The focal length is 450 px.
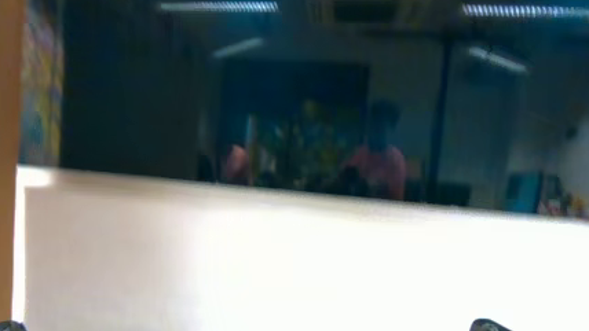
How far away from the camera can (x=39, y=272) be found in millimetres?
733

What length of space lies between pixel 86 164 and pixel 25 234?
6.36 inches

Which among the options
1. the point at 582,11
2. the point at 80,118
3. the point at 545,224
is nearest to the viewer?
the point at 545,224

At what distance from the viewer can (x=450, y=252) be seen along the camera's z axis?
636 millimetres

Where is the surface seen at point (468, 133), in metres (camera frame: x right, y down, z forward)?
(0.257, -0.046, 0.697)

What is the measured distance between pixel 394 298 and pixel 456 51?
379mm

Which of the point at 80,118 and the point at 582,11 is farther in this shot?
the point at 80,118

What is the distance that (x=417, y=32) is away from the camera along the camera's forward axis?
2.330 ft

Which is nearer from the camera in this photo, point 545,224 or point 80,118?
point 545,224

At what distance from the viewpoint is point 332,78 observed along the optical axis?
728mm

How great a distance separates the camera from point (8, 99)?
2.305 feet

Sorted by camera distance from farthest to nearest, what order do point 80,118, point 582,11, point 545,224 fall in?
point 80,118
point 582,11
point 545,224

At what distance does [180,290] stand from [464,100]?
525 mm

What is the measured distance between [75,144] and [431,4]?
2.130 feet

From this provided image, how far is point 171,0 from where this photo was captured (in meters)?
0.77

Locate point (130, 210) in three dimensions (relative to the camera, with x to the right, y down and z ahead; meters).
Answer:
(-0.270, 0.075, 0.708)

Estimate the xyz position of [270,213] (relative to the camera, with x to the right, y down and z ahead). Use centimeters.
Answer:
(-3.7, 7.3, 67.3)

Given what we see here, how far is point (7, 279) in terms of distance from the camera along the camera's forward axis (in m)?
0.71

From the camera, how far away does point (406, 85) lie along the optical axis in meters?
0.71

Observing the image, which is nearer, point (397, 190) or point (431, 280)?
point (431, 280)

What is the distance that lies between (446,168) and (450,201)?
0.05 m

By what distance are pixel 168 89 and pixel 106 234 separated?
26.9 cm

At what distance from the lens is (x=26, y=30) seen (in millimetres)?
738
